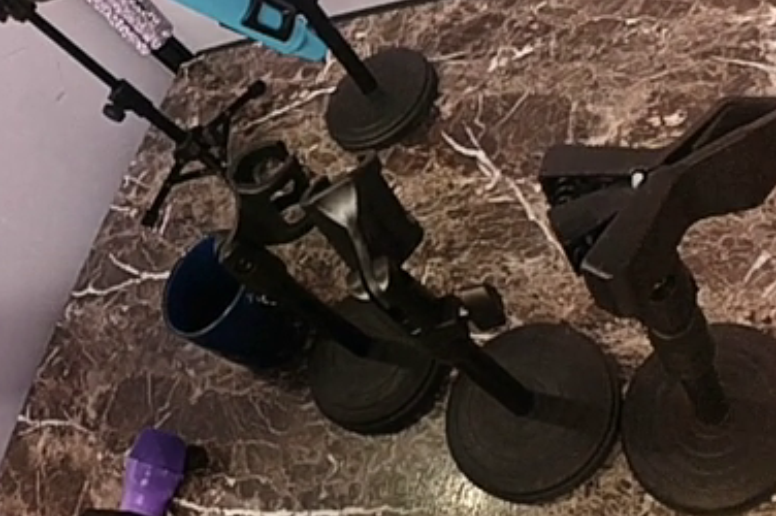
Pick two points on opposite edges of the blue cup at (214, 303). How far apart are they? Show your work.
True size: about 11.4 cm
Edge pixels: (175, 266), (280, 366)
Size in pixels = sqrt((280 - 175)^2 + (366 - 266)^2) = 145 px
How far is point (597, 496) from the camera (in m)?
0.363
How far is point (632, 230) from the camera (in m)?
0.177
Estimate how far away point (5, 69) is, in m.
0.779
